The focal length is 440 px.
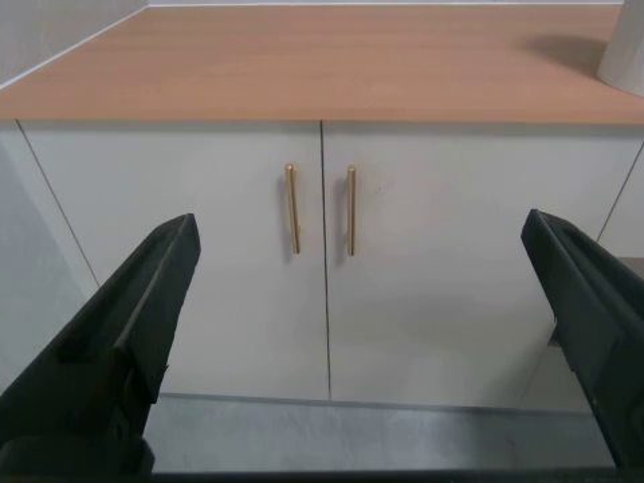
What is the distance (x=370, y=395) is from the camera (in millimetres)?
952

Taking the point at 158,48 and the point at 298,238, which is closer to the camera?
the point at 298,238

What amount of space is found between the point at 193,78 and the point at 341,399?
71.4 cm

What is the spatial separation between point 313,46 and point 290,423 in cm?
81.2

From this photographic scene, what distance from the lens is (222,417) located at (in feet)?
3.429

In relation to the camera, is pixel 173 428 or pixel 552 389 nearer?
pixel 552 389

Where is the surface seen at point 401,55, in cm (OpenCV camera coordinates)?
(12.8, -29.4, 69.1)

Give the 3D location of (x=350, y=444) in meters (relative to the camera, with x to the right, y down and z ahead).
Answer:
(0.069, 0.464, 0.990)

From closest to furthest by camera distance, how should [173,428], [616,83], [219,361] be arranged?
[616,83] → [219,361] → [173,428]

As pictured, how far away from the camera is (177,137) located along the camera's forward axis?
1.886ft

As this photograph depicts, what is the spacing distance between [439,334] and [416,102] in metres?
0.450

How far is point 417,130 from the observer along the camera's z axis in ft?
1.784

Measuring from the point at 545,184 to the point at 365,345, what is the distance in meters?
0.435

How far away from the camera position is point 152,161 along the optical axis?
0.602 metres

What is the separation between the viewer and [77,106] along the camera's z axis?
1.825 ft

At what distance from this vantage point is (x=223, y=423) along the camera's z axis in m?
1.035

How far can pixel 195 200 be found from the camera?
0.639 meters

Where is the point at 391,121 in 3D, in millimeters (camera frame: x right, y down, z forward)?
(87, -148, 537)

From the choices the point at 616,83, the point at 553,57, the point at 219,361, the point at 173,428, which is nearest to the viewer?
the point at 616,83

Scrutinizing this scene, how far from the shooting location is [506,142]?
1.795 feet

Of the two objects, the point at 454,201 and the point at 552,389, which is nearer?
the point at 454,201

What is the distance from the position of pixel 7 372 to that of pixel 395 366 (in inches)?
25.79

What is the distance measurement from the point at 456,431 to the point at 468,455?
56 mm
